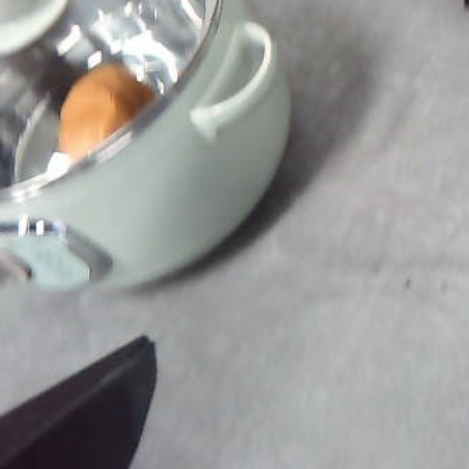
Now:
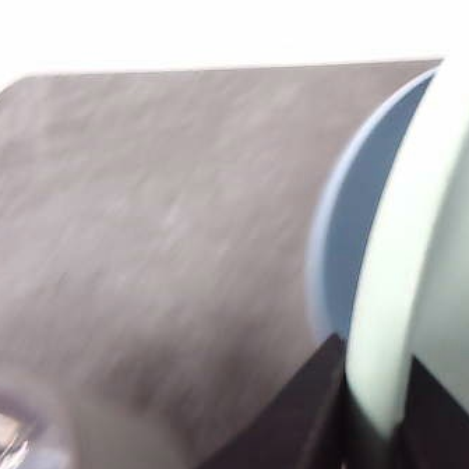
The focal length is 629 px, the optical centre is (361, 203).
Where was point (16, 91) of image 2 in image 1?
out of view
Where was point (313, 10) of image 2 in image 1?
out of view
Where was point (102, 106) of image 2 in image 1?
out of view
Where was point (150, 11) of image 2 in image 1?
out of view
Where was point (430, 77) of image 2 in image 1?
out of view
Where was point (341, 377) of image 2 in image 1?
on the gripper
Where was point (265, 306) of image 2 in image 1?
out of view
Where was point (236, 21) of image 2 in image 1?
out of view
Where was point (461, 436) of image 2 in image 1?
on the gripper
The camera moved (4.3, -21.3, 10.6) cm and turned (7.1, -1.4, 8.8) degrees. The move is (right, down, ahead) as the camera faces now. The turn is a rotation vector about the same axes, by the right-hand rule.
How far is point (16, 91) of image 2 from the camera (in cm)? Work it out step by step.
Same point in image 1: out of view, so can't triangulate
Depth ≈ 86.7 cm
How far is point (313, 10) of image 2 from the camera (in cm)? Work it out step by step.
Same point in image 1: out of view, so can't triangulate
Depth ≈ 60.9 cm
